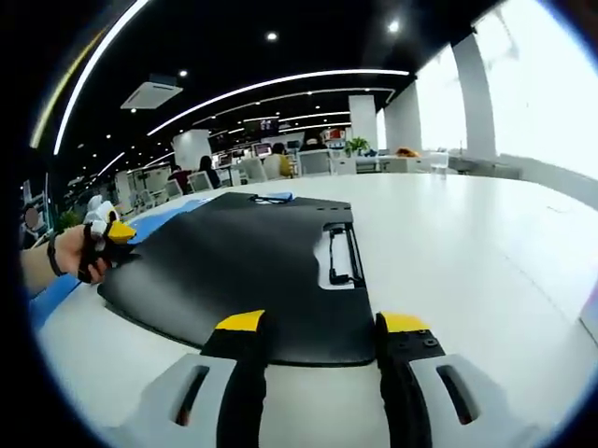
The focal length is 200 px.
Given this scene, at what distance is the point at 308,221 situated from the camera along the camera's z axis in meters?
0.266

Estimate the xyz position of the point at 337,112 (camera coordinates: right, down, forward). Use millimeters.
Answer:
(655, -3883, 5823)

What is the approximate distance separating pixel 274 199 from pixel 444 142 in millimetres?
3730

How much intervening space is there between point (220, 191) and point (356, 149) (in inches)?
120.42

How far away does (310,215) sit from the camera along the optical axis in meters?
0.284

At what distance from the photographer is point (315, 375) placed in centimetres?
9.0

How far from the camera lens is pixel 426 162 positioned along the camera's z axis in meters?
2.869

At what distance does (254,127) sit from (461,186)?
11.165 feet

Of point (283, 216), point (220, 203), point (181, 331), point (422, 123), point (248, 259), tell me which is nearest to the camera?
point (181, 331)

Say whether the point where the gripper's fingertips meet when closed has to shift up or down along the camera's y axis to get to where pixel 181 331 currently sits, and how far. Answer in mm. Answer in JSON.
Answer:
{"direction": "down", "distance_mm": 22}

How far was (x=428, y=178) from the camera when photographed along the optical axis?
2.187ft

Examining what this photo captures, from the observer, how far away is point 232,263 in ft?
0.602

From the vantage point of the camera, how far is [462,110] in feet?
6.479

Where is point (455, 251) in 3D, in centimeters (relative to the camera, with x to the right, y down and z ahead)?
(16.2, 2.8, 19.2)

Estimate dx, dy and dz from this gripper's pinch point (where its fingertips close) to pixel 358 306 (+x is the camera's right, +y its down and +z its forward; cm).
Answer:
(1.7, 0.1, 0.3)

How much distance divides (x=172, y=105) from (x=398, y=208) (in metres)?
5.417

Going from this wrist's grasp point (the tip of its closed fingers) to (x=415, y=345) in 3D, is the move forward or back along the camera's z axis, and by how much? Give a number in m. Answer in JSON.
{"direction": "back", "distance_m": 0.057}

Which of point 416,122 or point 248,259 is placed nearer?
point 248,259

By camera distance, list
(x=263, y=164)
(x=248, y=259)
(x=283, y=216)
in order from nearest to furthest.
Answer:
(x=248, y=259), (x=283, y=216), (x=263, y=164)

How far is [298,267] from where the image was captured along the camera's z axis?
17.7cm

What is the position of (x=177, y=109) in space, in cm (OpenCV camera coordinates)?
(-359.3, -300.6, 337.3)

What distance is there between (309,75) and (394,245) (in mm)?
4536

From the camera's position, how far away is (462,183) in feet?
1.866

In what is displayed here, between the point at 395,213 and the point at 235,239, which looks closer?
the point at 235,239

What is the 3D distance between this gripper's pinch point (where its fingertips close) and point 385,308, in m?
0.041

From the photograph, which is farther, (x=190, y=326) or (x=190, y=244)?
(x=190, y=244)

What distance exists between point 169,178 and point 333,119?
528.0 cm
